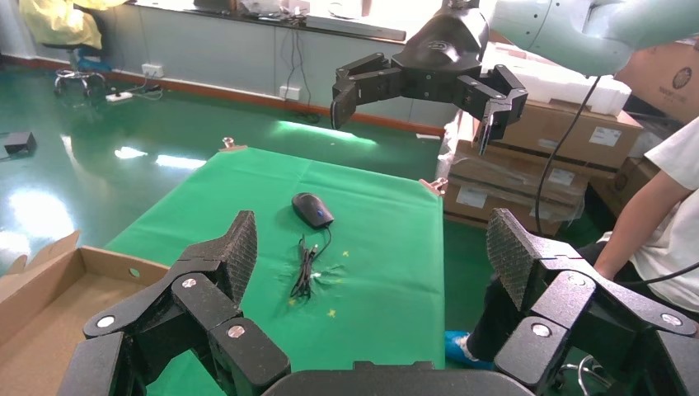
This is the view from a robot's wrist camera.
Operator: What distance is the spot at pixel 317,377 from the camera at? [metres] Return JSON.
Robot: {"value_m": 0.070}
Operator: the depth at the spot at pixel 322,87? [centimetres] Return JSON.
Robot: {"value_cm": 289.9}
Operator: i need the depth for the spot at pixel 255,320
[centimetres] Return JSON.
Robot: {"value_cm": 53.0}
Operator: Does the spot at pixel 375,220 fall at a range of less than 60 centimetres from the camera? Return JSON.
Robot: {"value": false}
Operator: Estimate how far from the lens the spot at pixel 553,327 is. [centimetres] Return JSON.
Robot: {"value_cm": 8.3}
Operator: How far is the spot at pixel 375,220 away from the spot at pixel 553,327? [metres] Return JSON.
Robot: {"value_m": 0.676}
